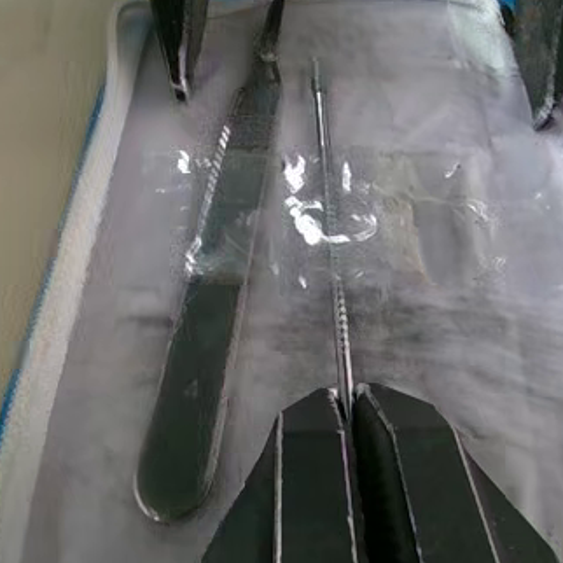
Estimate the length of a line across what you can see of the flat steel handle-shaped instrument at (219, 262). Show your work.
Real span ≈ 1.1 cm
Endpoints: (188, 255), (249, 269)
Span in the image = sqrt((249 - 188)^2 + (269 - 255)^2) = 63 px
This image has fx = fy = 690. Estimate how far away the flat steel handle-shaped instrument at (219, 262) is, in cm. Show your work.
Distance = focal length * real span / span in the image = 690 * 1.1 / 63 = 12.0 cm
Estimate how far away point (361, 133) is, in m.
0.135
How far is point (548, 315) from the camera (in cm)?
11.3
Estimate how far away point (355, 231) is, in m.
0.122
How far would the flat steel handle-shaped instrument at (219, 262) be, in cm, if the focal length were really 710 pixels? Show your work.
Distance = focal length * real span / span in the image = 710 * 1.1 / 63 = 12.4 cm
